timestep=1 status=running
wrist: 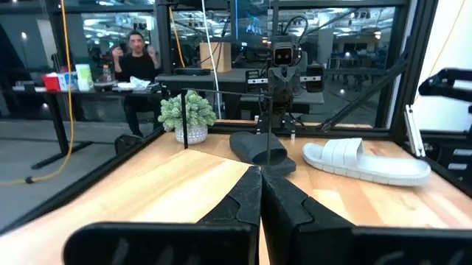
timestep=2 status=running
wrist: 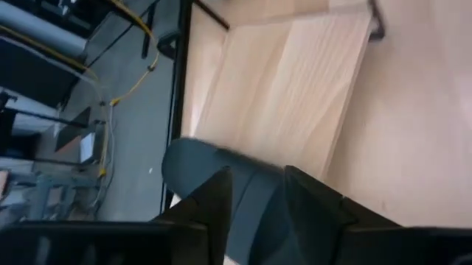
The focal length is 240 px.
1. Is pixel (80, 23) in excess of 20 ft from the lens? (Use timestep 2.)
no
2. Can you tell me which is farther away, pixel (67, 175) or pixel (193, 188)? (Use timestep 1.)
Looks like pixel (67, 175).
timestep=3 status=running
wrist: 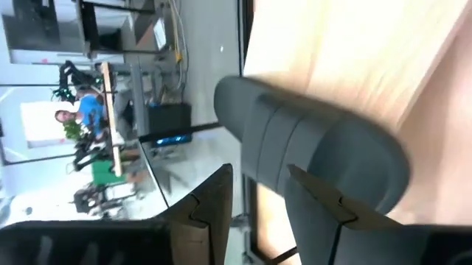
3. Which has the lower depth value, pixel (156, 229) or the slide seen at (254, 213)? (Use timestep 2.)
Pixel (156, 229), I think.
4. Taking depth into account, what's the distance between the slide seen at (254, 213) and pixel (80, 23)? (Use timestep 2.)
The distance is about 16.8 ft.
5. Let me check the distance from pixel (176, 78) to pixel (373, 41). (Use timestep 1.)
I'd say 9.8 ft.
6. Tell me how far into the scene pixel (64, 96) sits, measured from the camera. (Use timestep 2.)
13.7 ft from the camera.
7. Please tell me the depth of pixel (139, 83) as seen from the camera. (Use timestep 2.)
The depth is 8.4 ft.
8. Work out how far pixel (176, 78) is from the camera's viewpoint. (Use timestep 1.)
3.8 ft, roughly.
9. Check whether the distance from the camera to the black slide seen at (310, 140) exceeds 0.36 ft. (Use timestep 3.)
yes
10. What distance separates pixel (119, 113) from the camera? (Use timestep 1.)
Looks like 11.4 ft.
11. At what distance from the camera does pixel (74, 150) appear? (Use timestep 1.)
Roughly 9.0 ft from the viewpoint.
